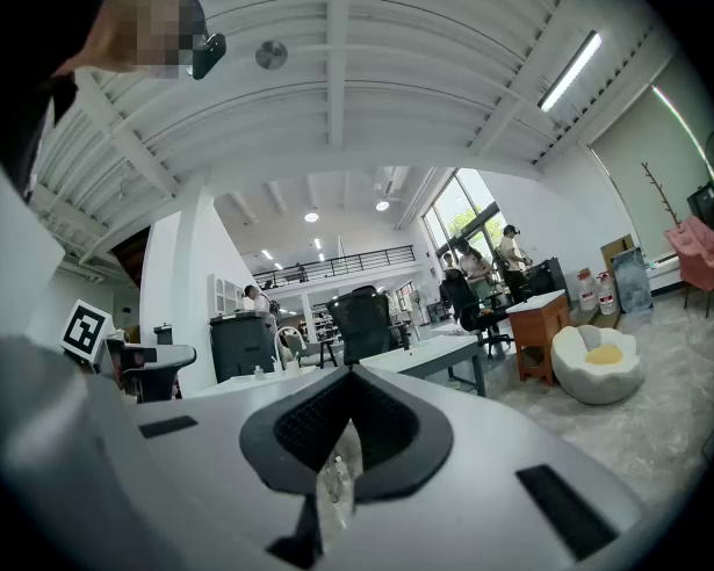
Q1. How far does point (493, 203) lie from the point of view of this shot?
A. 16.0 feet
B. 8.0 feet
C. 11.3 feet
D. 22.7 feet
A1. C.

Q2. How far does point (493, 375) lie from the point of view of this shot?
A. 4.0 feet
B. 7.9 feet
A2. A.

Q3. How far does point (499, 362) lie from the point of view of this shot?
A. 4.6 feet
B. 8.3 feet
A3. A.

